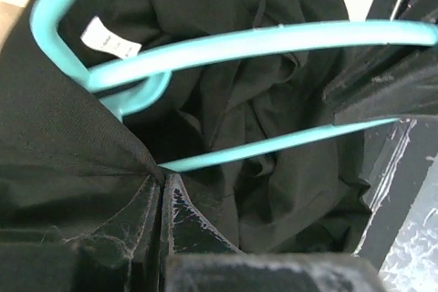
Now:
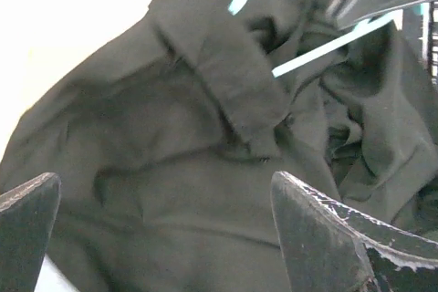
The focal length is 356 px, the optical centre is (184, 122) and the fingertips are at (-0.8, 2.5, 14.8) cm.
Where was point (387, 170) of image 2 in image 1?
[281, 215]
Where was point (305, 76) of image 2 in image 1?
[236, 102]
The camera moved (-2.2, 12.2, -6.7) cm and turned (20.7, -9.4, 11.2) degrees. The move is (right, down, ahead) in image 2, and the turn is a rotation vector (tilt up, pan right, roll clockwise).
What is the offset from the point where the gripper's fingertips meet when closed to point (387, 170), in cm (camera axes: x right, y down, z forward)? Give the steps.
Match in image 1: (281, 215)
Lens distortion: small
With the camera's turn undone = (281, 215) rotated by (-20.7, 9.4, -11.2) degrees = (408, 353)
Disparity in y = 353 − 170 = 183 px
Pixels from centre = 353 − 122 = 231 px
Depth = (focal length × move down − pixels from centre × move ahead) ÷ disparity = (356 × 12.2 − 231 × (-6.7)) ÷ 183 = (4343.2 − (-1547.7)) ÷ 183 = 5890.9 ÷ 183 = 32.2 cm
Right of the camera ≈ 18.6 cm
Down from the camera ≈ 4.3 cm
Offset = (right, down, depth) − fingertips = (18.6, 4.3, 32.2) − (-0.8, 2.5, 14.8) = (19.4, 1.8, 17.4) cm
Would closing now pinch that exact spot? no
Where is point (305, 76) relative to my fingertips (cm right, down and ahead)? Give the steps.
Match in image 1: (236, 102)
Lens distortion: small
With the camera's turn undone = (236, 102) rotated by (-20.7, 9.4, -11.2) degrees = (309, 218)
Disparity in y = 218 − 76 = 142 px
Pixels from centre = 218 − 122 = 96 px
Depth = (focal length × move down − pixels from centre × move ahead) ÷ disparity = (356 × 12.2 − 96 × (-6.7)) ÷ 142 = (4343.2 − (-643.2)) ÷ 142 = 4986.4 ÷ 142 = 35.1 cm
Right of the camera = (x − centre x) × depth ÷ focal length = (305 − 184) × 35.1 ÷ 356 = 11.9 cm
Down from the camera = (y − centre y) × depth ÷ focal length = (76 − 122) × 35.1 ÷ 356 = -4.5 cm
Offset = (right, down, depth) − fingertips = (11.9, -4.5, 35.1) − (-0.8, 2.5, 14.8) = (12.7, -7.0, 20.3) cm
Would closing now pinch that exact spot? no
